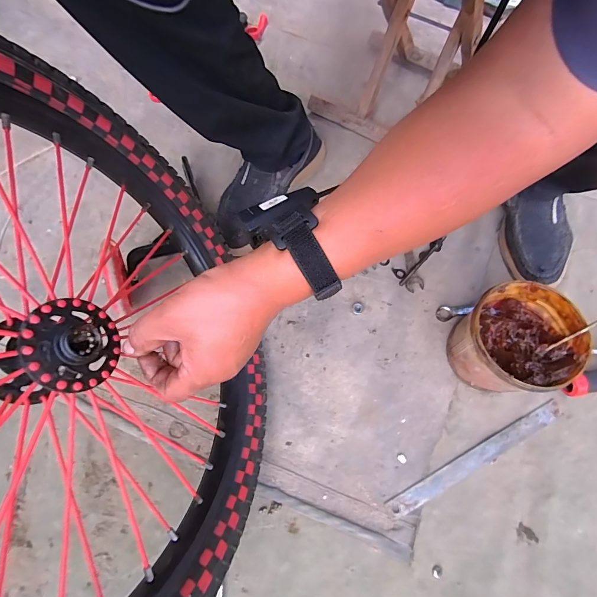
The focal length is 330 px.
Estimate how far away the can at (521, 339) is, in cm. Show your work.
Endpoints: (446, 340), (591, 340)
Real span: about 18.4 cm
Span in the image = 591 - 446 = 145 px
Depth = focal length * real span / span in the image = 330 * 18.4 / 145 = 41.9 cm
